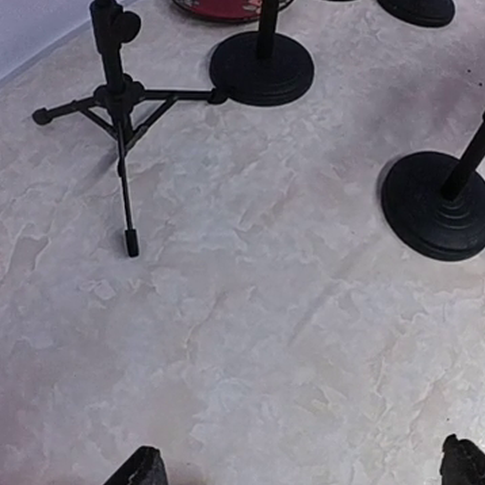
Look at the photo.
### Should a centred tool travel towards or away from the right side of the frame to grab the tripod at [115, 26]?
away from

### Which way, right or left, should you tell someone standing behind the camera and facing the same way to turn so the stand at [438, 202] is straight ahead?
right

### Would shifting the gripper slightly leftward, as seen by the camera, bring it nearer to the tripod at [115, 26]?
yes

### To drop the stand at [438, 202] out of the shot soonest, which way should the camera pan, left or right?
left

